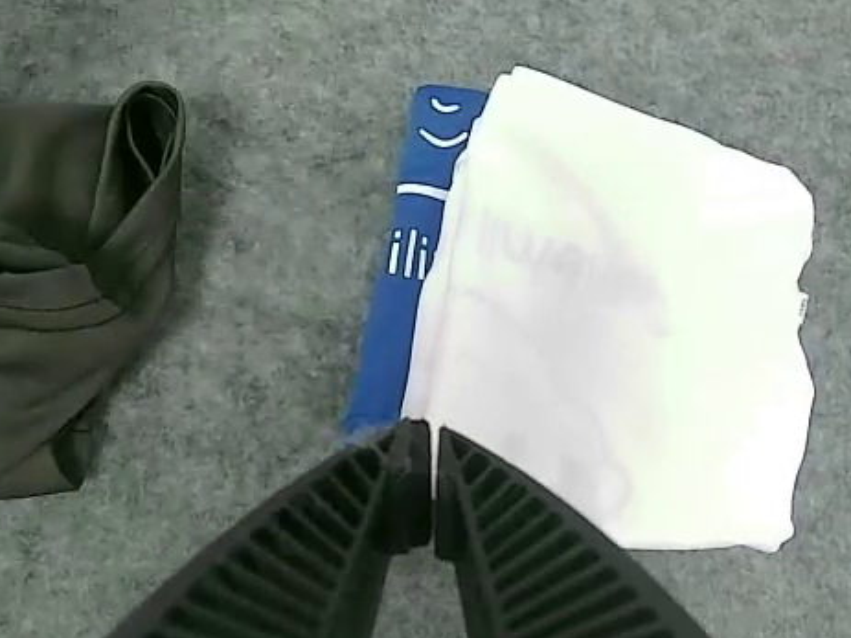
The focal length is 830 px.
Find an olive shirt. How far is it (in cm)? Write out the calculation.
Position in the image: (32, 216)
Opposite edges: (34, 103), (34, 493)
Size in the image = 493 − 103 = 390 px
Actual size ≈ 13.7 cm
Distance = focal length × actual size ÷ size in the image = 830 × 13.7 ÷ 390 = 29.2 cm
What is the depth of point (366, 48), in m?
0.364
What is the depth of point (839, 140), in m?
0.436
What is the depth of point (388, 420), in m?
0.296
